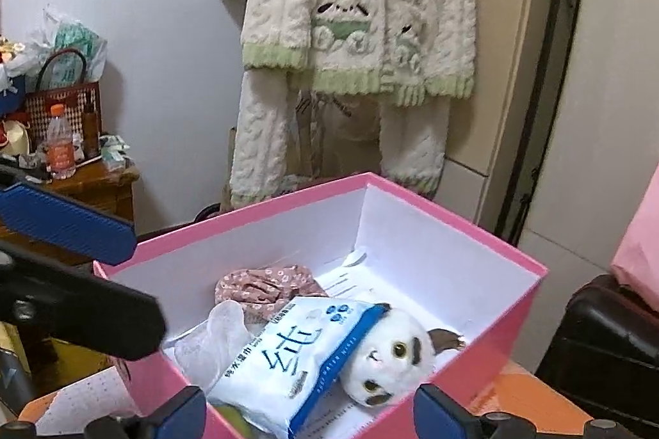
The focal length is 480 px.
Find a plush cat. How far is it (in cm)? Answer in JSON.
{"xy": [392, 359], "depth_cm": 33.1}
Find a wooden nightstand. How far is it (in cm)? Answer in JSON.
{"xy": [97, 189], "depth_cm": 103.1}
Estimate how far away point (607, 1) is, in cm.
68.9
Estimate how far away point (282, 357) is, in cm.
32.7
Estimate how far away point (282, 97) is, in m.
0.953
